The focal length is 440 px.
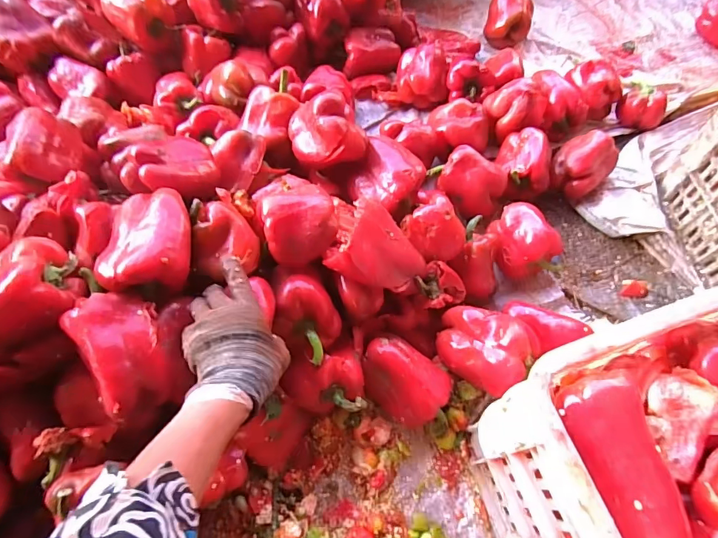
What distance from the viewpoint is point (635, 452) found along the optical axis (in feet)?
0.959

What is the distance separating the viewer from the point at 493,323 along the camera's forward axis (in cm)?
53.2

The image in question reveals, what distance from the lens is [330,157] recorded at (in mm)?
590

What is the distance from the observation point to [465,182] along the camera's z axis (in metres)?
0.665

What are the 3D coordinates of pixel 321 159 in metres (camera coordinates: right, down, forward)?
(-0.051, -0.150, 0.602)

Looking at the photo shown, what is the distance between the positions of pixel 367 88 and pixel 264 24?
231 millimetres

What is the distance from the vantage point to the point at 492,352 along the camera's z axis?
51.9 cm

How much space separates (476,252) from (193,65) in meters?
0.622

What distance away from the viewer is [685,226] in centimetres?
70.2

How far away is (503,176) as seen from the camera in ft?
2.205

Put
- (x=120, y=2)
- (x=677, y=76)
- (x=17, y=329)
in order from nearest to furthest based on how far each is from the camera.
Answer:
(x=17, y=329) → (x=120, y=2) → (x=677, y=76)

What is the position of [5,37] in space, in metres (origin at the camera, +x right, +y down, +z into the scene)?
(-0.599, -0.393, 0.743)

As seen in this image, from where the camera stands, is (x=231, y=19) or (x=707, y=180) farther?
(x=231, y=19)

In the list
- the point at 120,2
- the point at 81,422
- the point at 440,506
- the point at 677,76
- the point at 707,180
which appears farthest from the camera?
the point at 677,76

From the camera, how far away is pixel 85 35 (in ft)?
2.469

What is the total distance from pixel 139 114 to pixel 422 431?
26.90 inches

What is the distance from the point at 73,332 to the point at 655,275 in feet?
2.573

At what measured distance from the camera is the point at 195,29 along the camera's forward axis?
2.647ft

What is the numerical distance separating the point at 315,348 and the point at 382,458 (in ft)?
0.569

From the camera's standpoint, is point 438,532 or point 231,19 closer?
point 438,532

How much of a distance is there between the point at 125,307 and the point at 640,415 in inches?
17.69

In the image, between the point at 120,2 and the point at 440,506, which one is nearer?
the point at 440,506

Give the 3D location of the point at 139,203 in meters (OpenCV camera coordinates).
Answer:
(-0.249, -0.074, 0.497)
